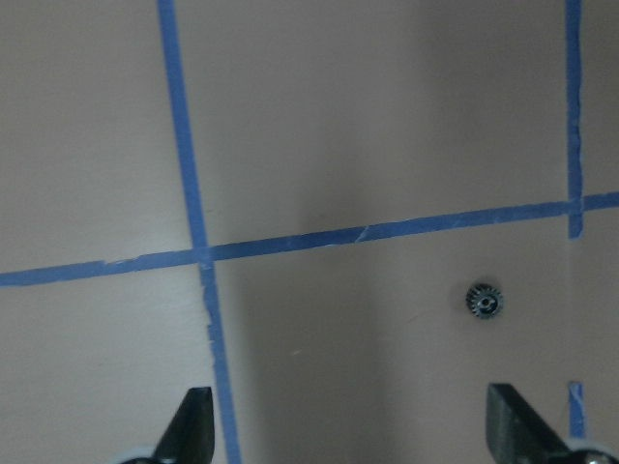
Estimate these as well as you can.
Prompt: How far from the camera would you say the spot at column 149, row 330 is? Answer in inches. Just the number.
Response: 11.7

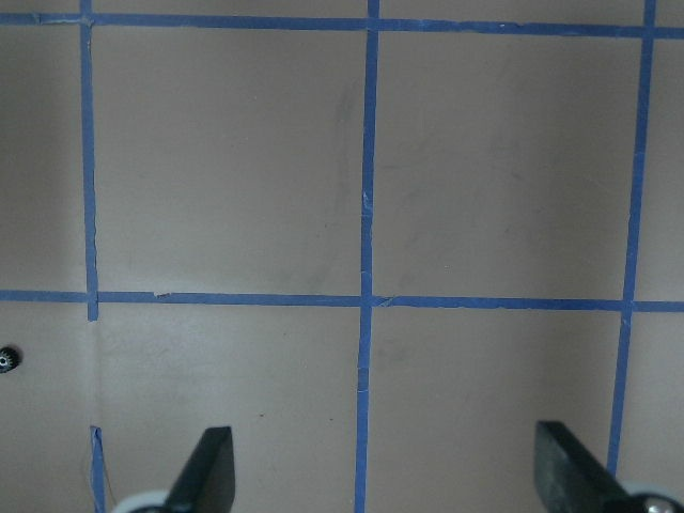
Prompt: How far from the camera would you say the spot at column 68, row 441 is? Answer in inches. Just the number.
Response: 18.2

